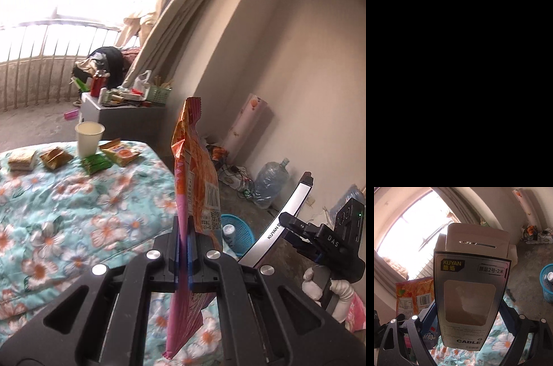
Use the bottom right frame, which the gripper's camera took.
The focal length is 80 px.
**Question:** Can you estimate how far point column 508, row 335 is from point column 494, row 236 in millimetres? Reply in plain English.
**Answer:** I get 210 millimeters.

**Question:** Tell me the distance between point column 484, row 302 and point column 472, row 220. (in millimetres) Reply in plain English.
**Answer:** Roughly 1446 millimeters.

**Question:** Tell me the distance from the viewpoint to point column 508, row 335. (in millimetres) Reply in plain English.
**Answer:** Close to 144 millimeters.

**Question:** Which one is deeper in the image, point column 472, row 220 or point column 534, row 250? Reply in plain English.
**Answer:** Point column 472, row 220 is further away.

**Question:** How far away does point column 484, row 302 sit from the point where this was shot in millimetres? Reply in plain English.
**Answer:** Its depth is about 86 millimeters.

**Question:** Estimate the distance from the camera to point column 528, row 262. (in millimetres) Reply in plain English.
**Answer:** About 760 millimeters from the camera.

